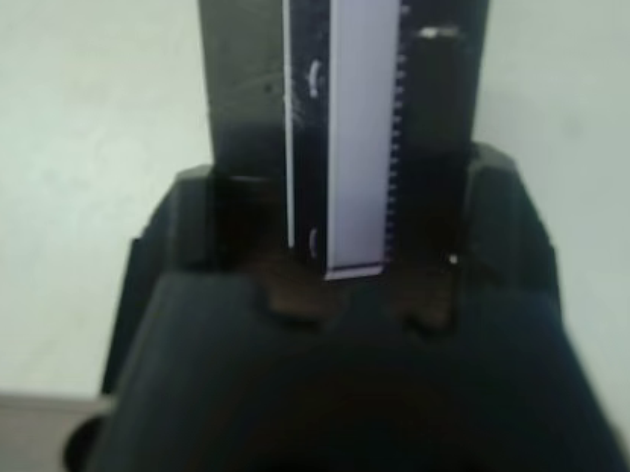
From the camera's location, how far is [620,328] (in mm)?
138

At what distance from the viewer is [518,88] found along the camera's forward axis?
15.3cm

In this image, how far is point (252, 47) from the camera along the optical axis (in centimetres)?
8.1

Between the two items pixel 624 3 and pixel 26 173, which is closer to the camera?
pixel 26 173

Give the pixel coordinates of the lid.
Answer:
[345, 35]

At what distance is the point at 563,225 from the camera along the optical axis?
143 mm

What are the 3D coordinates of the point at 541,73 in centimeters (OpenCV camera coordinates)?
(8.1, -5.8, 15.4)

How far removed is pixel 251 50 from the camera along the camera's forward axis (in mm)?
82

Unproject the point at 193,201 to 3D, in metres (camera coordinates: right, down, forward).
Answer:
(-0.023, -0.007, 0.086)

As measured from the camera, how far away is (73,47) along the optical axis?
0.141m

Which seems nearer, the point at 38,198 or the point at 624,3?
the point at 38,198

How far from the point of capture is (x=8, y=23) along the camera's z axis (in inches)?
5.57

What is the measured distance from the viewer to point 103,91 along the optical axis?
13.9cm

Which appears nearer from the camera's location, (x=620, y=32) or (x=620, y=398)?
(x=620, y=398)

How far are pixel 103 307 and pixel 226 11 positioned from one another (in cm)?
8.7

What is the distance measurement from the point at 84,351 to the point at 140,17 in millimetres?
106

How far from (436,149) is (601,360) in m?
0.095

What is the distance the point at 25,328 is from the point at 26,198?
0.037m
